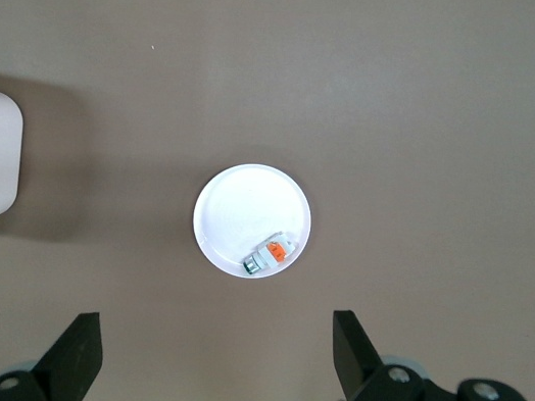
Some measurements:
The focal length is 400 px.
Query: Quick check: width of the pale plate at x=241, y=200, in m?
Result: 0.186 m
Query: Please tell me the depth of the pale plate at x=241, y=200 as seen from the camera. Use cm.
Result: 62.7 cm
